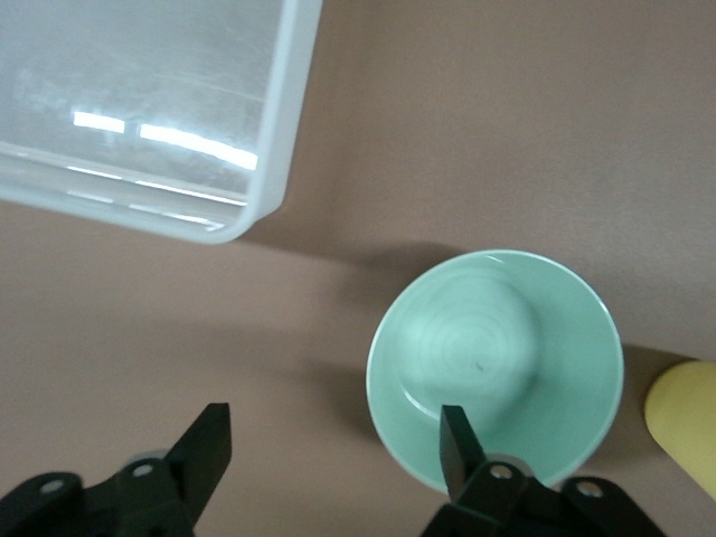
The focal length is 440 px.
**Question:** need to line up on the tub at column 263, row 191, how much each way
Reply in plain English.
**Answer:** 2.1 cm to the left and 9.0 cm up, roughly.

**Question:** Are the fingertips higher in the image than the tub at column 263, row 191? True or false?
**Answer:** False.

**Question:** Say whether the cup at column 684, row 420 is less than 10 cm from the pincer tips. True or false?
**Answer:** False.

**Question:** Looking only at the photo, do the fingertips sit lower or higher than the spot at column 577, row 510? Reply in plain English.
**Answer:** The fingertips are higher in the photo.

